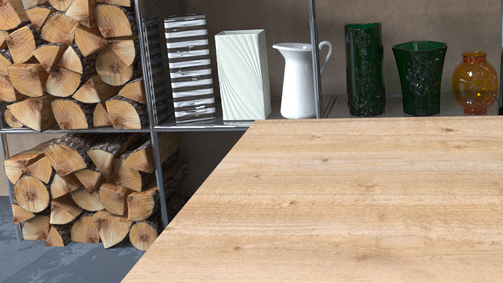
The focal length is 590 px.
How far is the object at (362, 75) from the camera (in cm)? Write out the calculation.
Endpoints: (362, 23), (367, 116)
Real span ≈ 30.5 cm
Span in the image = √((367 - 362)² + (116 - 23)²) = 93 px
Distance from the camera = focal length × real span / span in the image = 590 × 30.5 / 93 = 193.5 cm
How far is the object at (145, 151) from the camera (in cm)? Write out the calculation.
Endpoints: (135, 169), (176, 131)
Real span ≈ 20.0 cm
Span in the image = √((176 - 135)² + (169 - 131)²) = 56 px
Distance from the camera = focal length × real span / span in the image = 590 × 20.0 / 56 = 210.7 cm
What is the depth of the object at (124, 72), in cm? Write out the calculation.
Endpoints: (95, 63), (162, 70)
Real span ≈ 23.8 cm
Span in the image = √((162 - 95)² + (70 - 63)²) = 67 px
Distance from the camera = focal length × real span / span in the image = 590 × 23.8 / 67 = 209.6 cm
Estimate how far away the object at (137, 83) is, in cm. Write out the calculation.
Endpoints: (118, 93), (166, 93)
Real span ≈ 16.7 cm
Span in the image = 166 - 118 = 48 px
Distance from the camera = focal length × real span / span in the image = 590 × 16.7 / 48 = 205.3 cm
